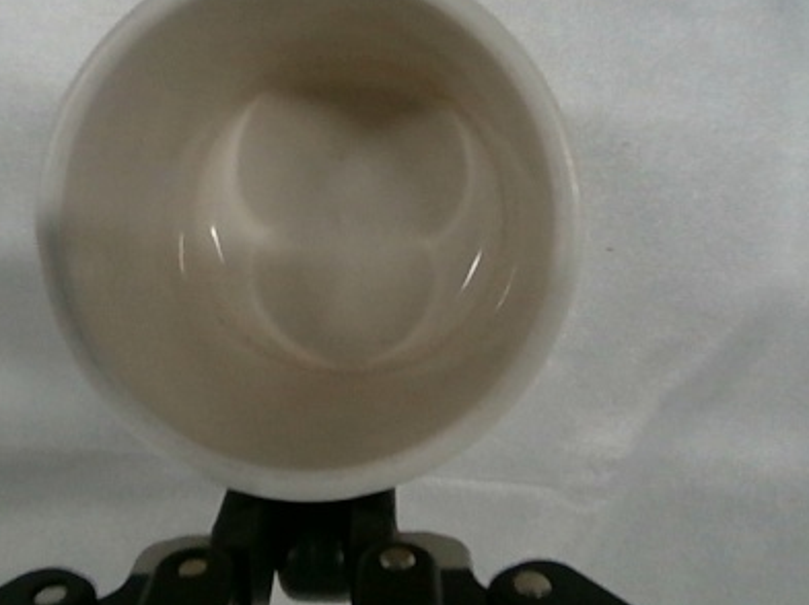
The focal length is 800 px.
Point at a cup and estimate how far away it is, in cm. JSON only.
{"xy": [309, 202], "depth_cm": 21.2}
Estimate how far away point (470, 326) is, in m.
0.203
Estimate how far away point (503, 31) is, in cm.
23.7
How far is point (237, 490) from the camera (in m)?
0.141
